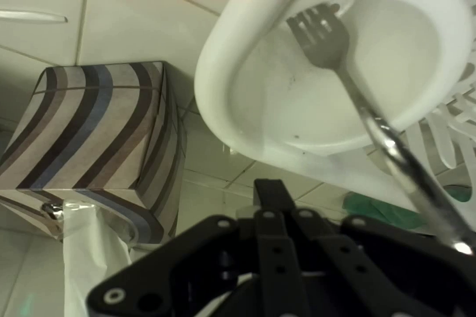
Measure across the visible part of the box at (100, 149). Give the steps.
Physical size ≈ 15.3 cm
Opposite edges: (8, 144), (184, 154)
Size in pixels = √((184 - 8)² + (154 - 144)²) = 176 px
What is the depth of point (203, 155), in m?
0.410
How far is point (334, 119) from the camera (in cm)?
20.6
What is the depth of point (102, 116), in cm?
25.0
